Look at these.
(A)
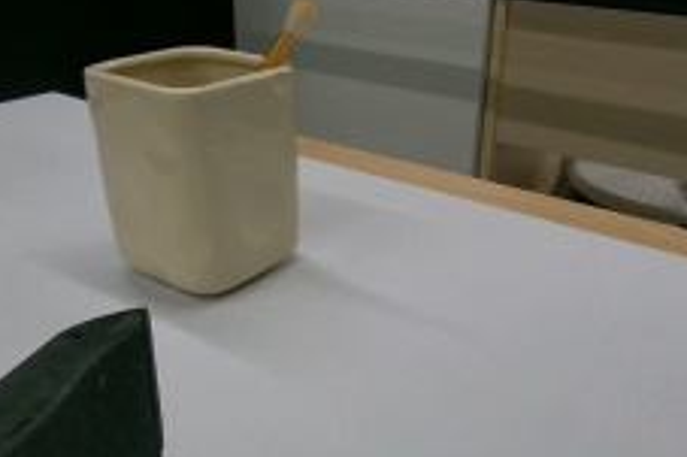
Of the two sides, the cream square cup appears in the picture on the left.
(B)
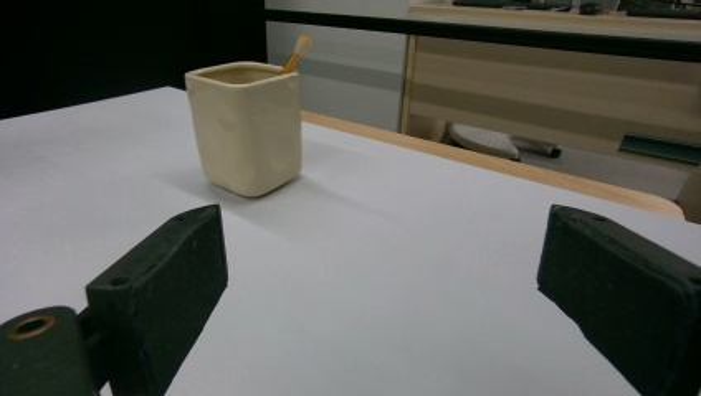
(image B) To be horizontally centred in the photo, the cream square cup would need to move right.
